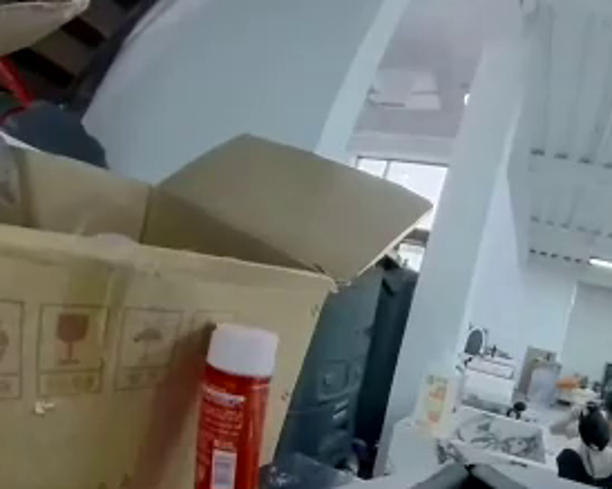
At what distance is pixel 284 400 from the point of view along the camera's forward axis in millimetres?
444

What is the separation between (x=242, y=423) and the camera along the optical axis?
0.284 metres

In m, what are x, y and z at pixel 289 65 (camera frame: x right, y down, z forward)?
(-0.071, -0.480, 0.934)

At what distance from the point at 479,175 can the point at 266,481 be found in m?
1.436

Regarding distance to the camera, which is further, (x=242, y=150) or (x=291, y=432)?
(x=291, y=432)

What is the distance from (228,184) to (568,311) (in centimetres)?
539.1

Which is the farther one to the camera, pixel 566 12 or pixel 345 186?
pixel 566 12

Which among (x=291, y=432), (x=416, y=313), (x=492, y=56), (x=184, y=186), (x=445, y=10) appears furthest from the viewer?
(x=445, y=10)

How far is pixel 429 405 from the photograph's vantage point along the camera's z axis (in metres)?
0.800

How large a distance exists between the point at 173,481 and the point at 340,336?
2.732ft

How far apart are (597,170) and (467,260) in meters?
2.363

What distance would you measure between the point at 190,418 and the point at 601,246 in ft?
16.995

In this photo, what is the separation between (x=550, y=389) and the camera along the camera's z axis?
3.997m

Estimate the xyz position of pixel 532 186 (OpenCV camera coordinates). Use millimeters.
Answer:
(2512, -782, 3294)

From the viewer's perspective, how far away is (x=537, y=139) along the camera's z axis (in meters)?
2.525

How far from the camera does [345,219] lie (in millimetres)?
567

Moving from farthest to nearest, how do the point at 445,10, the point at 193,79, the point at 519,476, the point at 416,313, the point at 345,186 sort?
1. the point at 445,10
2. the point at 416,313
3. the point at 193,79
4. the point at 345,186
5. the point at 519,476

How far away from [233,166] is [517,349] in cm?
549.2

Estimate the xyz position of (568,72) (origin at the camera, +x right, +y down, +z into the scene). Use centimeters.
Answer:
(157.8, -126.0, 169.1)

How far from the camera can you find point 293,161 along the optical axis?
0.753m

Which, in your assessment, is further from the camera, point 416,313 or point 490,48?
point 490,48

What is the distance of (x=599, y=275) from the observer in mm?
3779

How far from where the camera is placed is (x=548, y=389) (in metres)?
4.020
